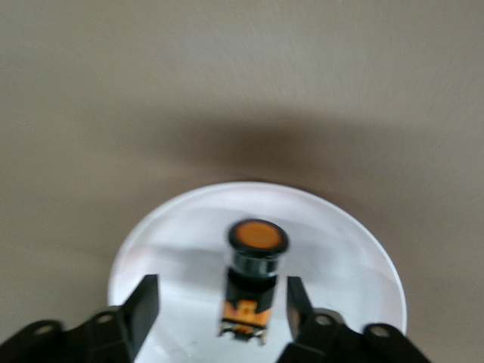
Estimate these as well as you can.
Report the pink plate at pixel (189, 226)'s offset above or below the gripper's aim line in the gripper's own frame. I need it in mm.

up: 32

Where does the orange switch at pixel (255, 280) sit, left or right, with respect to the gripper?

right

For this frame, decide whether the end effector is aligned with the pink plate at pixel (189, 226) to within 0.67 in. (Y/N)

N

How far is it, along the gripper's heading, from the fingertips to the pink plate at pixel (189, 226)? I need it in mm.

16

